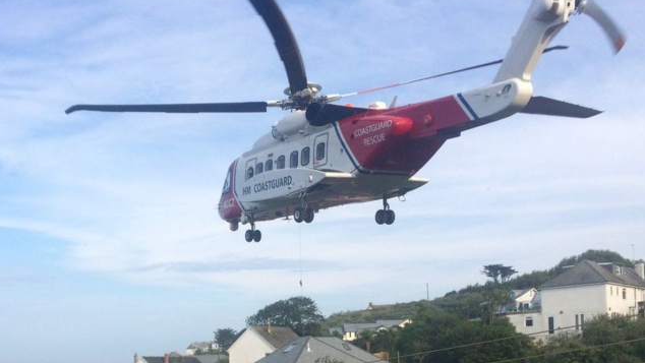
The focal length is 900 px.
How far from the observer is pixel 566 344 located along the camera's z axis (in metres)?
61.3

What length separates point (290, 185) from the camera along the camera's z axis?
27978 millimetres

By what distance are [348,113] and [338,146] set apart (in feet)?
3.49

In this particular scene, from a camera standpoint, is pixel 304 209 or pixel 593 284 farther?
pixel 593 284

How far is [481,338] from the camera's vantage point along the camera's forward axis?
63491 mm

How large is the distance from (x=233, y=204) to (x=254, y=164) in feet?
7.72

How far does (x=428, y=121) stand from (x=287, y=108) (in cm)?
459

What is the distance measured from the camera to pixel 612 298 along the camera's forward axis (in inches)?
2940

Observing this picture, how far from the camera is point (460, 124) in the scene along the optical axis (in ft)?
77.5

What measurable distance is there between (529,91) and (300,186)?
26.9 ft

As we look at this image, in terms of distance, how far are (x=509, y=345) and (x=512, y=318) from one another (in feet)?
55.1

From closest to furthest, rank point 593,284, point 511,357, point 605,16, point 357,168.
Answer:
point 605,16 → point 357,168 → point 511,357 → point 593,284

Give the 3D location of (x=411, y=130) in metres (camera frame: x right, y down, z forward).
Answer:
(2.48, -1.42, 25.23)

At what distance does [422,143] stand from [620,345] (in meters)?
39.4

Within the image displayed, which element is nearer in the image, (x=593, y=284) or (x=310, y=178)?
(x=310, y=178)

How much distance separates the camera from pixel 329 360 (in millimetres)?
56386

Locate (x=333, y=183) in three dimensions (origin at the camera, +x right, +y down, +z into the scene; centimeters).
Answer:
(32, 6, 2669)

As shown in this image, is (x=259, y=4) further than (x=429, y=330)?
No

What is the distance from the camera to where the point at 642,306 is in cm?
7732

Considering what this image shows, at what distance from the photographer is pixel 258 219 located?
3178 cm

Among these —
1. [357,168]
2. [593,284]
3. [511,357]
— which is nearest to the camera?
[357,168]

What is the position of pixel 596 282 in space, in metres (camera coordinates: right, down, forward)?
(22.46, 8.25, 74.11)

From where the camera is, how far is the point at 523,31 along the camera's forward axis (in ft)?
72.1
